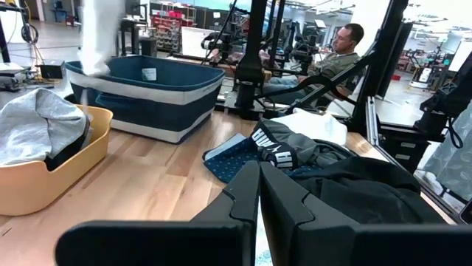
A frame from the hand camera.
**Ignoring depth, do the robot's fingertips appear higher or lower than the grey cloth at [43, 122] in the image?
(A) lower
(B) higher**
A

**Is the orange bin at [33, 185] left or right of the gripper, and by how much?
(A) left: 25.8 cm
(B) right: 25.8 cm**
A

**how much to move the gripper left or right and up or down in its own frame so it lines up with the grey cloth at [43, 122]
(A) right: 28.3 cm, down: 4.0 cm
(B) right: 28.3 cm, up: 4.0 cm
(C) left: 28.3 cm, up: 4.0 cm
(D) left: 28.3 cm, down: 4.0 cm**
D

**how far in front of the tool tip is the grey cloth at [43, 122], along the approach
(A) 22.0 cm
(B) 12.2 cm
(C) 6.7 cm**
A

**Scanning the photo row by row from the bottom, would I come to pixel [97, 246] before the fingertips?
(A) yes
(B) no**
A

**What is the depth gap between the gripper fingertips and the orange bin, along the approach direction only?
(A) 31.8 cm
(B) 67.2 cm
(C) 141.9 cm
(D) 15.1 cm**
D

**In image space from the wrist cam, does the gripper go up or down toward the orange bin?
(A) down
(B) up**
A

